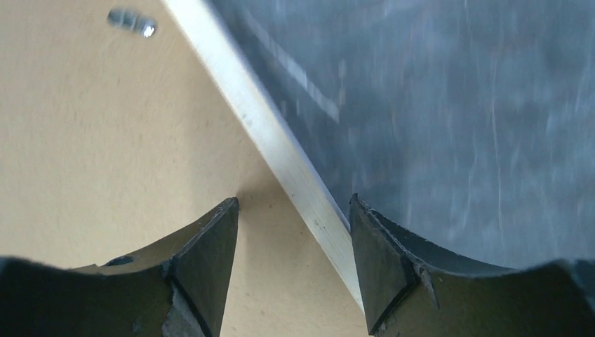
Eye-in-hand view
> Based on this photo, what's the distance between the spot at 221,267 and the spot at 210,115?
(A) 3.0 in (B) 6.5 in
(A) 3.0 in
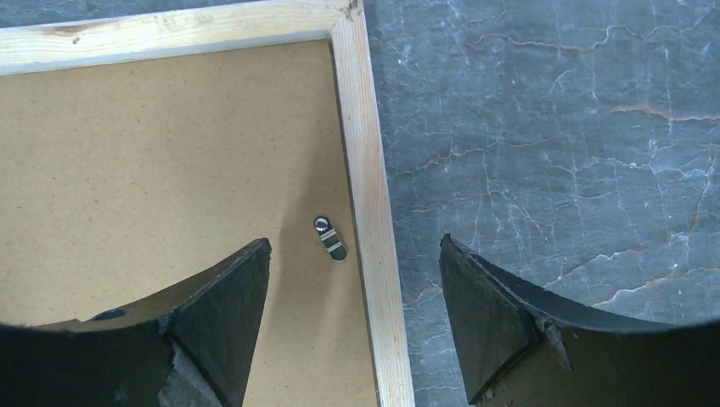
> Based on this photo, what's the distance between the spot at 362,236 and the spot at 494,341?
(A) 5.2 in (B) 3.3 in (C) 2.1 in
(B) 3.3 in
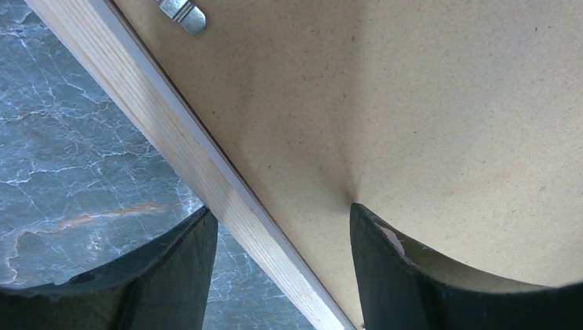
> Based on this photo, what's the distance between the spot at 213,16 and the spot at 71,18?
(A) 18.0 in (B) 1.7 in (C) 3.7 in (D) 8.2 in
(B) 1.7 in
